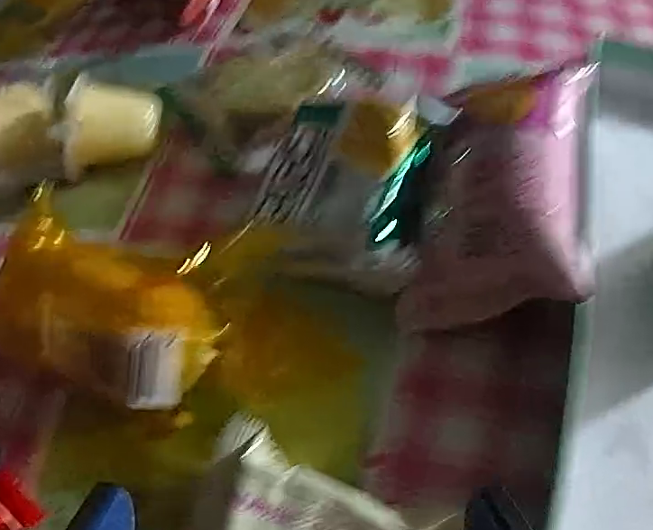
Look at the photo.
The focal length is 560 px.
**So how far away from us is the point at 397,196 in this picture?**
It's about 6.6 inches away.

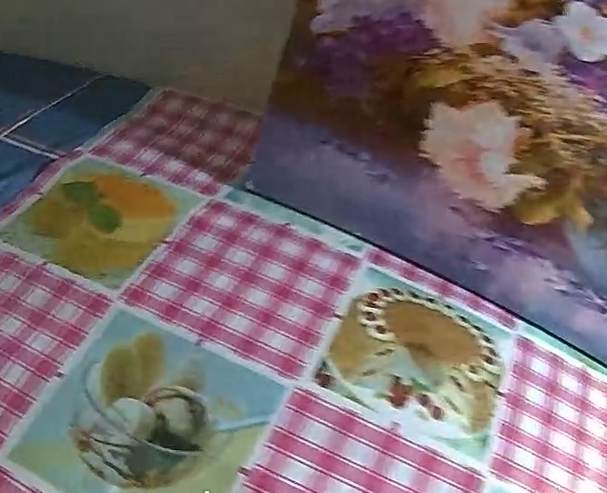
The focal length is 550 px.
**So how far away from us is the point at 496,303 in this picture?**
It's about 15.3 inches away.

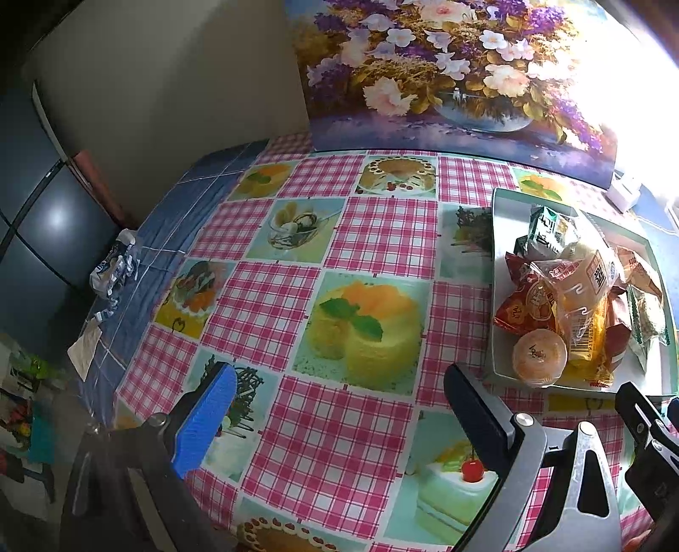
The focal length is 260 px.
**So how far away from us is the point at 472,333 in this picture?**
It's about 8.4 inches away.

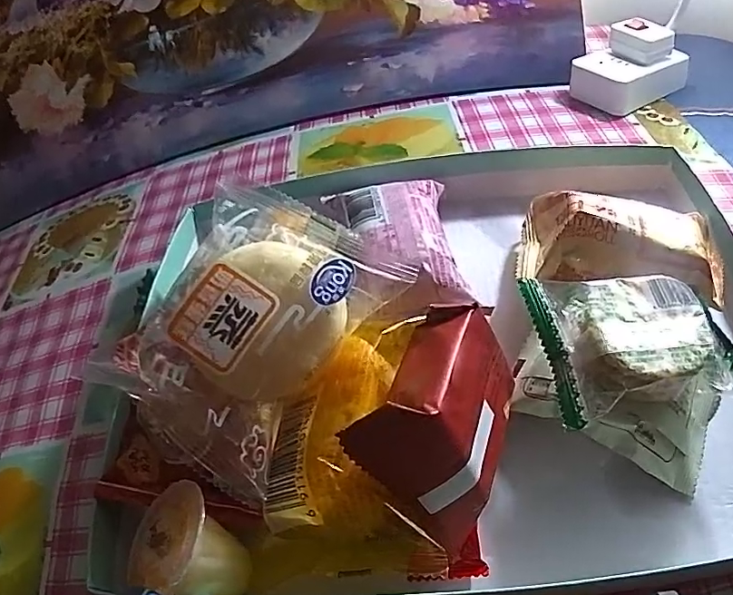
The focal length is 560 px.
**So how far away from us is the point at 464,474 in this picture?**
It's about 6.5 inches away.

